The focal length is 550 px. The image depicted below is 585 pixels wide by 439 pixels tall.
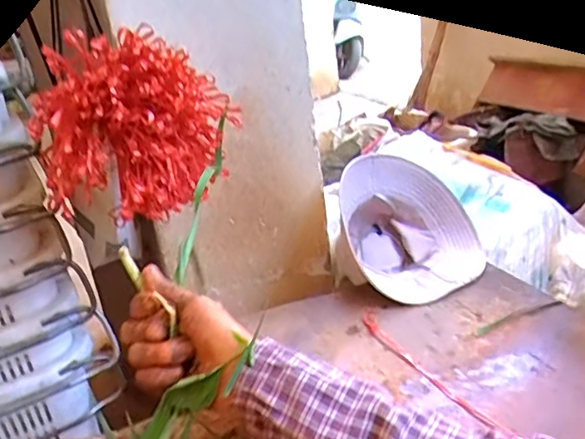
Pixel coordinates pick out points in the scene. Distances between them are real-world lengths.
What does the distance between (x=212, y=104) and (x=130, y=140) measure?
126 mm

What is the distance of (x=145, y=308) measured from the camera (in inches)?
15.92

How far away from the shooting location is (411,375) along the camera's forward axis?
0.643 meters

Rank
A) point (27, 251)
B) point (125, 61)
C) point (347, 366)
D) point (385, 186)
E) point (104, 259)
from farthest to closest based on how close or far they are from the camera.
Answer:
point (385, 186), point (104, 259), point (27, 251), point (347, 366), point (125, 61)

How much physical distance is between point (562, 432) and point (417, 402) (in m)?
0.144

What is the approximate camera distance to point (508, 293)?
817 millimetres

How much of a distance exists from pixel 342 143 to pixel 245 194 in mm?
1107

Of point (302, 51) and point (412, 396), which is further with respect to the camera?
point (302, 51)

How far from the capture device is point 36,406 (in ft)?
2.597

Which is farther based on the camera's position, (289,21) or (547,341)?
(289,21)

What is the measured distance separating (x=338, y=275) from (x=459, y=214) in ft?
0.939

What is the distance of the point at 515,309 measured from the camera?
30.20 inches

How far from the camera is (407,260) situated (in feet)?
3.318

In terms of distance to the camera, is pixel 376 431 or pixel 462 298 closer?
pixel 376 431

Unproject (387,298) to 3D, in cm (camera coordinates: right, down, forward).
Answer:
(13.8, 11.5, 79.5)

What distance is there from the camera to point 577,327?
2.358 ft

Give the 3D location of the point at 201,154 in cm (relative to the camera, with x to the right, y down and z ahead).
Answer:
(-11.5, -8.3, 69.5)

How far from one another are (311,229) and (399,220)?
0.207 meters

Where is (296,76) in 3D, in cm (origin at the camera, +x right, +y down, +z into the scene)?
(0.6, -23.2, 89.4)

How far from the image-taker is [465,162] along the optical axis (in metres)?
1.413

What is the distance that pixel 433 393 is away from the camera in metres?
0.608

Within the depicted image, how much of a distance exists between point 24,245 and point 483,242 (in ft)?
2.701

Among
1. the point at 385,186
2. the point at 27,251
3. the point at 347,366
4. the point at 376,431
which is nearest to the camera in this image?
the point at 376,431
